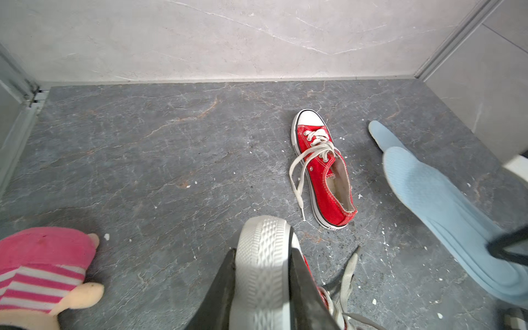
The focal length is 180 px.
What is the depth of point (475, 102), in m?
0.609
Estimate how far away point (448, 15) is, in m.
0.563
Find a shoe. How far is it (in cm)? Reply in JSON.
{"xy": [319, 157], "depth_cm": 34.6}
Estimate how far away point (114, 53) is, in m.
0.404
